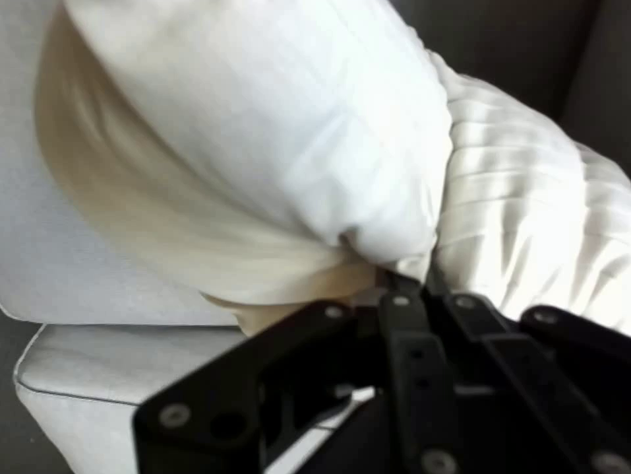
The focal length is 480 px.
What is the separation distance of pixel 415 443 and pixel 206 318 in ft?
1.689

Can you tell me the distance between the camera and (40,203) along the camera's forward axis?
0.471 metres

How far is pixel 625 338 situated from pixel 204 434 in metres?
0.096

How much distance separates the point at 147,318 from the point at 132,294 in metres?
0.042

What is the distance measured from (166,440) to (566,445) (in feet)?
0.205

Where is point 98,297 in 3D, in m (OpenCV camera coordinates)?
(-0.249, 0.069, 0.553)

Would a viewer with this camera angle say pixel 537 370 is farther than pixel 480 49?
No

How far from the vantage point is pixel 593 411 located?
0.080 metres

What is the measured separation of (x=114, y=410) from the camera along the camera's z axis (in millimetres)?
551

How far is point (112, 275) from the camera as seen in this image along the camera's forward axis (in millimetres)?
527

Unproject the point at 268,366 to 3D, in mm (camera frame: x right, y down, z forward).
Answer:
(-10, 26, 98)

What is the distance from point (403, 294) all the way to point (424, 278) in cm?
1.6

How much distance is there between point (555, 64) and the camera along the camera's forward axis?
348mm

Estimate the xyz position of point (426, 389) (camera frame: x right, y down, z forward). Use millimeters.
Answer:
(20, 27, 87)

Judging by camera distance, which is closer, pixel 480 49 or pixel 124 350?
pixel 480 49

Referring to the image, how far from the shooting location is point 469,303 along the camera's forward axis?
0.127 meters

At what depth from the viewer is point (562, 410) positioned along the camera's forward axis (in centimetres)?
8.2

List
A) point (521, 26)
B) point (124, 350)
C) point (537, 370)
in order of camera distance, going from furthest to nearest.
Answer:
1. point (124, 350)
2. point (521, 26)
3. point (537, 370)

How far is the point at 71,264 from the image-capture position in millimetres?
523

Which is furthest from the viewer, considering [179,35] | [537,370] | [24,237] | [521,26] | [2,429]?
[2,429]

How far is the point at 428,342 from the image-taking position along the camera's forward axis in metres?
0.102

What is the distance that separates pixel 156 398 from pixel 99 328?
56.3cm

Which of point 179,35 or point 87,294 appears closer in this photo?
point 179,35
